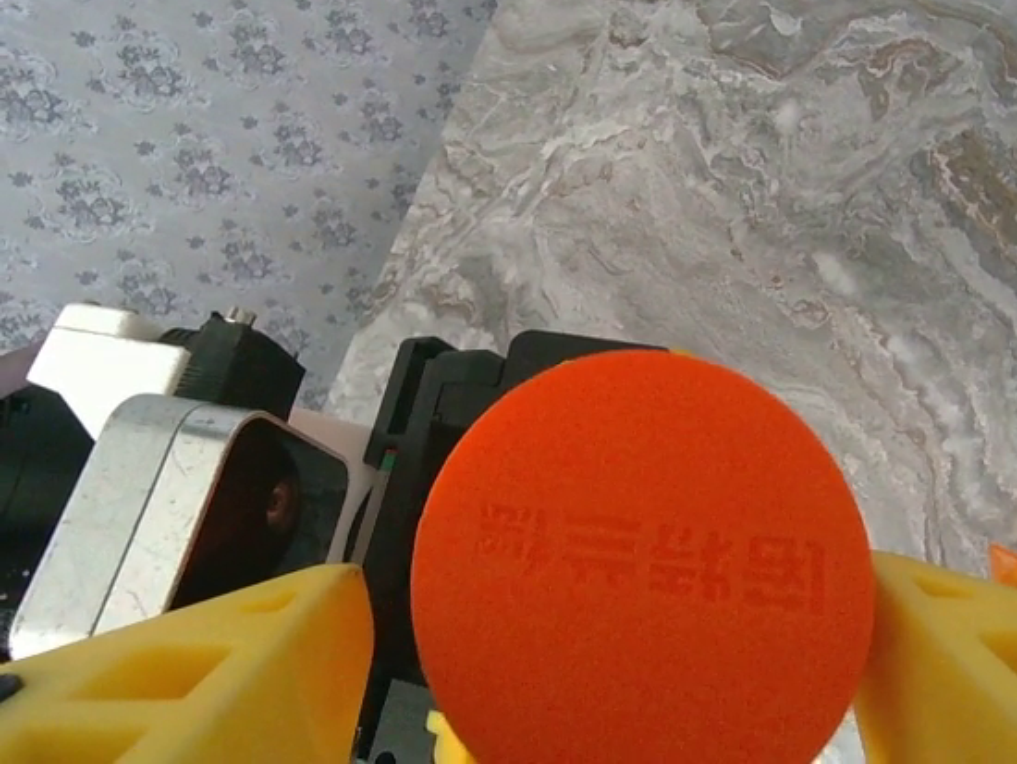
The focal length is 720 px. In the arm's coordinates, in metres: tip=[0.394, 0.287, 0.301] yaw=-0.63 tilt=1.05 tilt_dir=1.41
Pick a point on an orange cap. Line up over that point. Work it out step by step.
Orange cap: pixel (642, 587)
Going straight down, the gripper lands at: (602, 594)
Error right in the picture ≈ 0.018 m
Error up in the picture ≈ -0.002 m
Picture right, in the arm's axes = (cos(yaw), sin(yaw)) = (cos(-0.63), sin(-0.63)) = (0.808, -0.589)
Picture up, in the arm's axes = (-sin(yaw), cos(yaw)) = (0.589, 0.808)
Move = error right × picture right + error up × picture up = 0.018 × (0.808, -0.589) + (-0.002) × (0.589, 0.808) = (0.013, -0.012) m
Target = tip + move = (0.394, 0.287) + (0.013, -0.012) = (0.407, 0.275) m
Distance to move = √(0.013² + (-0.012)²) = 0.018 m
Lined up before the move (within 0.02 m)? 0.018 < 0.02, so yes
